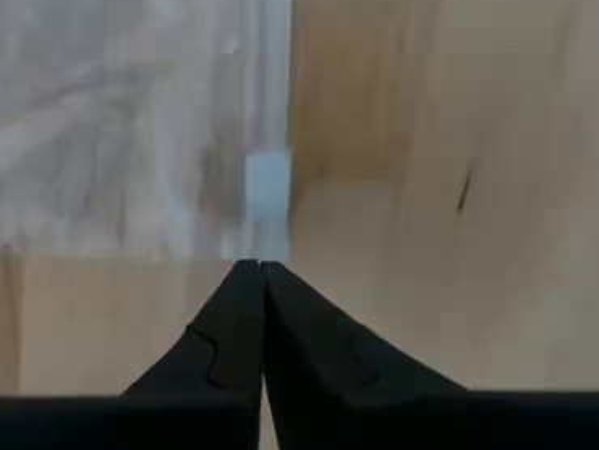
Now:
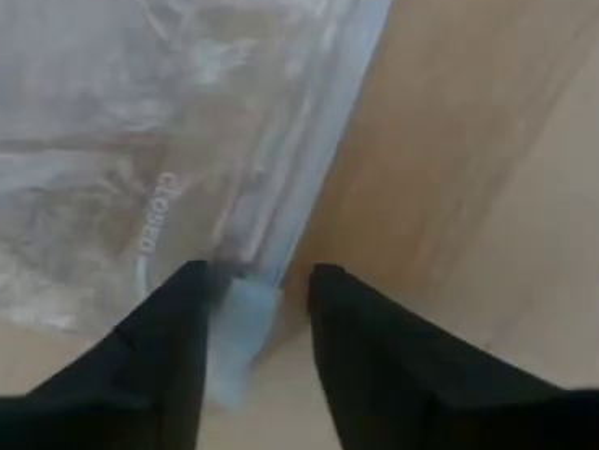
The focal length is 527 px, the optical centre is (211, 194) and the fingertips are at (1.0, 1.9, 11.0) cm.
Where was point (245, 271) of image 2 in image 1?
[252, 148]
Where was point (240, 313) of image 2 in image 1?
[261, 182]
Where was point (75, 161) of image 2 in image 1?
[78, 103]
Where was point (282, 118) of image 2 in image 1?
out of view
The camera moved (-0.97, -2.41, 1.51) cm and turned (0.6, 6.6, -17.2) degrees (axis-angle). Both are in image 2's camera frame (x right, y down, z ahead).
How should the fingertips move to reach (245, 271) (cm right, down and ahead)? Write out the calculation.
Match in image 1: (252, 148)
Lens distortion: small
Without the rotation = (252, 148) rotated by (-0.6, -6.6, 17.2) degrees = (203, 159)
Shift in y = 159 − 271 = -112 px
Pixels from centre = 159 − 194 = -35 px
Depth = (focal length × move down − pixels from centre × move ahead) / shift = (527 × (-2.41) − (-35) × 1.51) / (-112) = (-1270.07 − (-52.85)) / (-112) = -1217.22 / (-112) = 10.9 cm
Right of the camera = (x − centre x) × depth / focal length = (245 − 211) × 10.9 / 527 = 0.7 cm
Down from the camera = (y − centre y) × depth / focal length = (271 − 194) × 10.9 / 527 = 1.6 cm
From the fingertips = (right, down, depth) − fingertips = (0.7, 1.6, 10.9) − (1.0, 1.9, 11.0) = (-0.3, -0.3, -0.1) cm
Between the fingers? yes
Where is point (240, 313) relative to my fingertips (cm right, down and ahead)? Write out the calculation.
Match in image 1: (261, 182)
Lens distortion: small
Without the rotation = (261, 182) rotated by (-0.6, -6.6, 17.2) degrees = (202, 194)
Shift in y = 194 − 313 = -119 px
Pixels from centre = 194 − 194 = 0 px
Depth = (focal length × move down − pixels from centre × move ahead) / shift = (527 × (-2.41) − 0 × 1.51) / (-119) = (-1270.07 − 0) / (-119) = -1270.07 / (-119) = 10.7 cm
Right of the camera = (x − centre x) × depth / focal length = (240 − 211) × 10.7 / 527 = 0.6 cm
Down from the camera = (y − centre y) × depth / focal length = (313 − 194) × 10.7 / 527 = 2.4 cm
From the fingertips = (right, down, depth) − fingertips = (0.6, 2.4, 10.7) − (1.0, 1.9, 11.0) = (-0.4, 0.5, -0.3) cm
Between the fingers? yes
